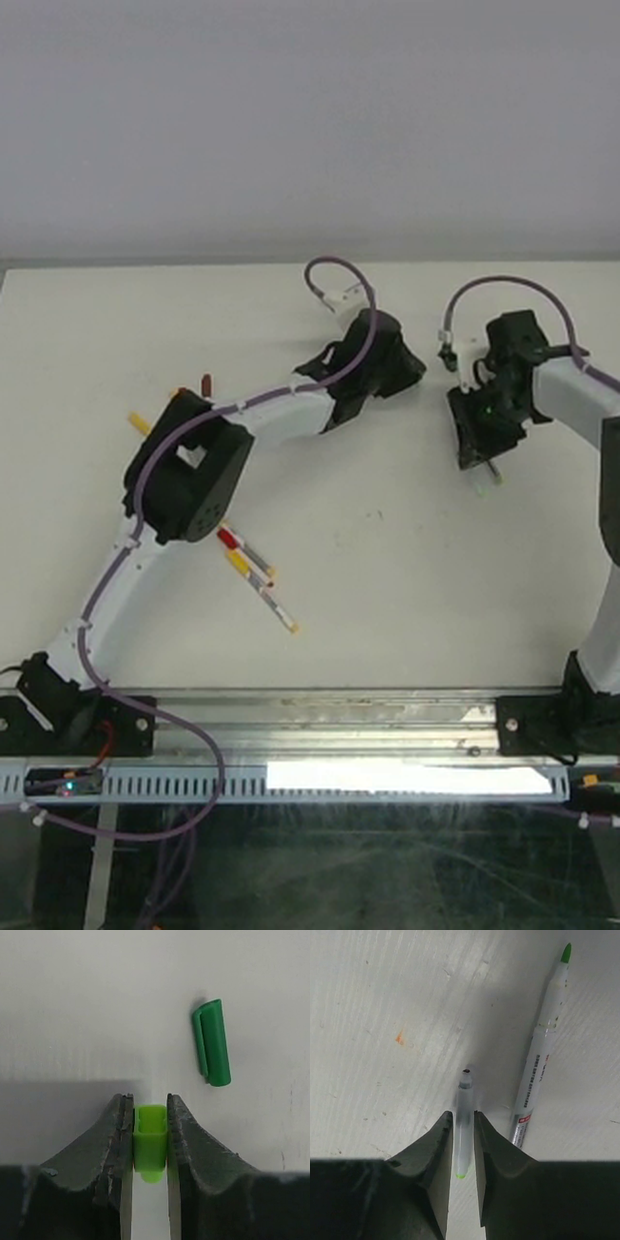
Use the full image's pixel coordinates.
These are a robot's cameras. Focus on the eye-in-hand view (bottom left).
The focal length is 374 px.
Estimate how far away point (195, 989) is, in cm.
18.0
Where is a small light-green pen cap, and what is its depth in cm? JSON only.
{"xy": [150, 1144], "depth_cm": 11.8}
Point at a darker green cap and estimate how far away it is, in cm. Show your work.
Position in the image: (210, 1042)
Endpoints: (205, 1002), (216, 1086)
Apparent size = sqrt((216 - 205)^2 + (1086 - 1002)^2) = 85 px
Real size ≈ 4.1 cm
Distance = focal length * real size / apparent size = 374 * 4.1 / 85 = 18.0 cm
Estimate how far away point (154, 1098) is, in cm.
16.4
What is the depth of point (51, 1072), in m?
0.132
